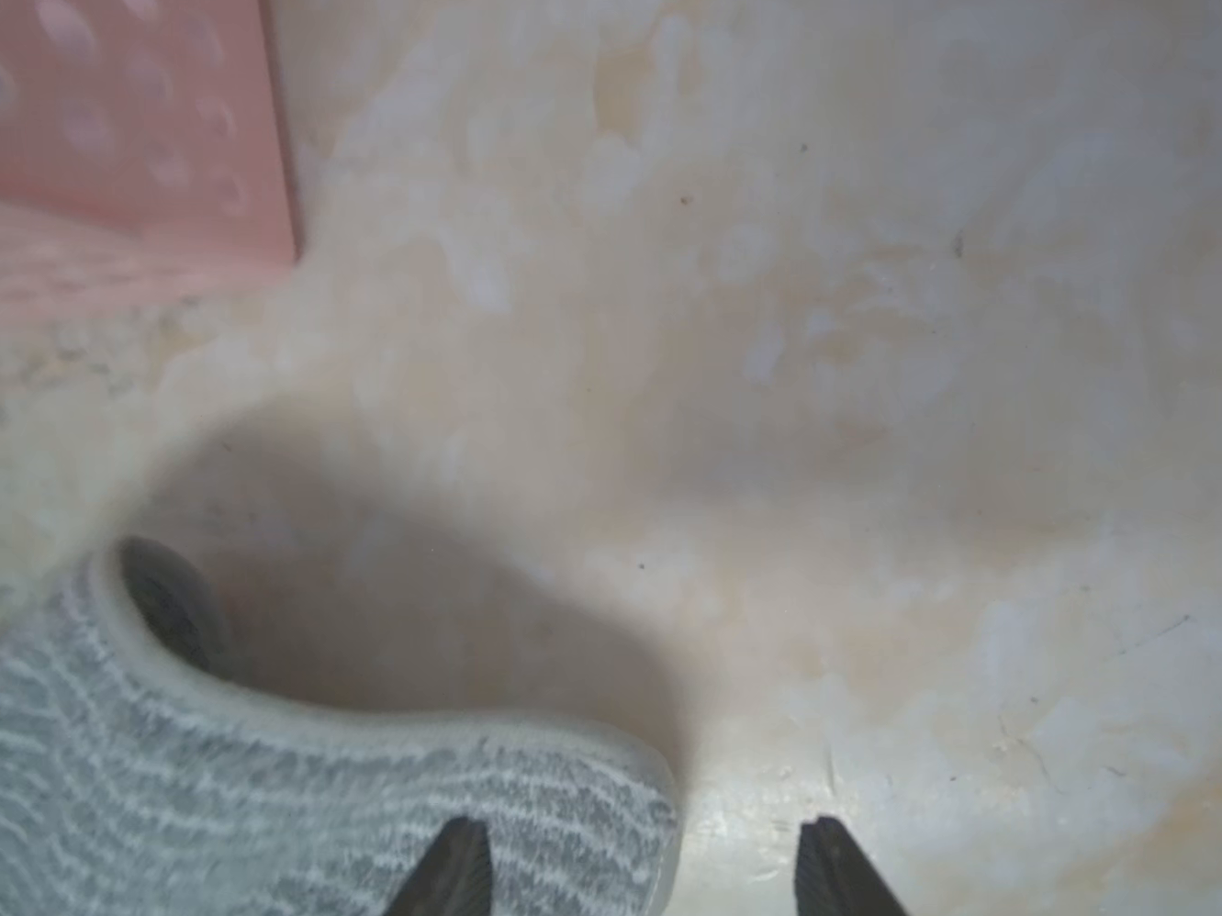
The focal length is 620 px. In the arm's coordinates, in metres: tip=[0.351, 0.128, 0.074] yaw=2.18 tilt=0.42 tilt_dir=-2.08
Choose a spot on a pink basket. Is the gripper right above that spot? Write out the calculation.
Pink basket: pixel (76, 83)
Where the gripper would land: (714, 659)
Gap right in the image ≈ -0.105 m
Gap up in the image ≈ 0.108 m
Image right, in the arm's axes = (cos(yaw), sin(yaw)) = (cos(2.18), sin(2.18)) = (-0.572, 0.820)
Image up, in the arm's axes = (-sin(yaw), cos(yaw)) = (-0.820, -0.572)
Move = gap right * image right + gap up * image up = -0.105 * (-0.572, 0.820) + 0.108 * (-0.820, -0.572) = (-0.029, -0.148) m
New position = tip + move = (0.351, 0.128) + (-0.029, -0.148) = (0.322, -0.020) m
Distance to move = sqrt((-0.029)^2 + (-0.148)^2) = 0.151 m
Lined up (within 0.02 m)? 0.151 >= 0.02, so no
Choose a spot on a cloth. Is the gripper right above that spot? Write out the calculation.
Cloth: pixel (219, 827)
Where the gripper would land: (714, 659)
Gap right in the image ≈ -0.102 m
Gap up in the image ≈ -0.027 m
Image right, in the arm's axes = (cos(yaw), sin(yaw)) = (cos(2.18), sin(2.18)) = (-0.572, 0.820)
Image up, in the arm's axes = (-sin(yaw), cos(yaw)) = (-0.820, -0.572)
Move = gap right * image right + gap up * image up = -0.102 * (-0.572, 0.820) + (-0.027) * (-0.820, -0.572) = (0.080, -0.068) m
New position = tip + move = (0.351, 0.128) + (0.080, -0.068) = (0.431, 0.060) m
Distance to move = sqrt(0.080^2 + (-0.068)^2) = 0.105 m
Lined up (within 0.02 m)? 0.105 >= 0.02, so no
